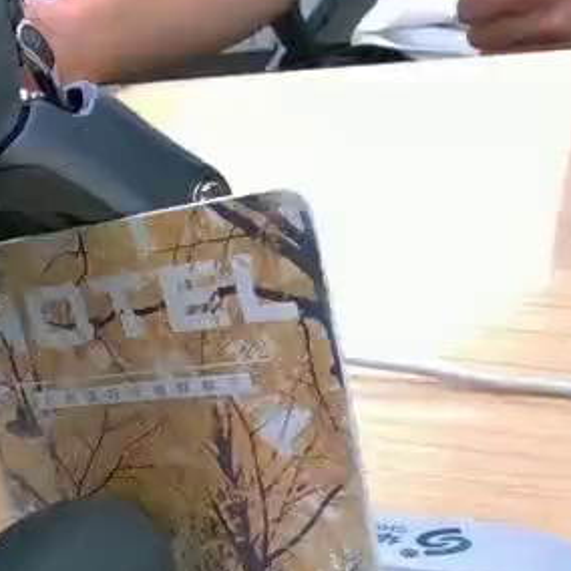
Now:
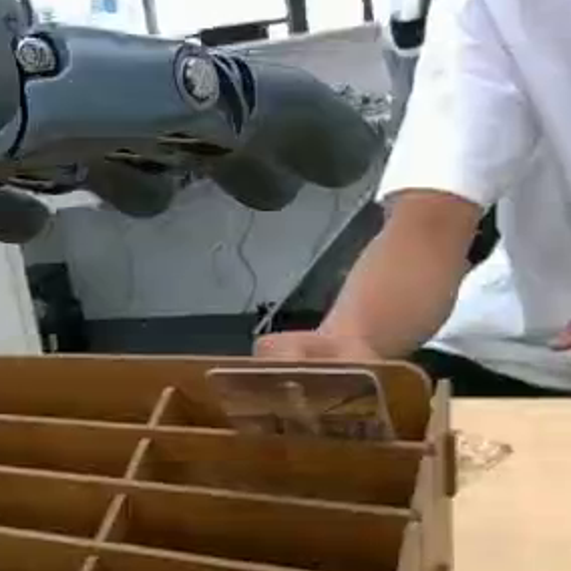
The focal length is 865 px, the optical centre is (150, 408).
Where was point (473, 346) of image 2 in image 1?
[410, 22]
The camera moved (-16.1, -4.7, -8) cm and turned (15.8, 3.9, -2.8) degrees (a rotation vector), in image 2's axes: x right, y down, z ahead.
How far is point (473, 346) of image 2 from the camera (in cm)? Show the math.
In image 1: (410, 22)
Lens distortion: small
Without the rotation = (410, 22) rotated by (-15.8, -3.9, 2.8) degrees = (341, 297)
Disparity in x = 341 - 473 = -132 px
Pixels from centre = 341 - 150 = 191 px
Depth = (focal length · move right - pixels from centre · move ahead) / disparity = (865 · (-16.1) - 191 · (-8)) / (-132) = (-13926.5 - (-1528)) / (-132) = -12398.5 / (-132) = 93.9 cm
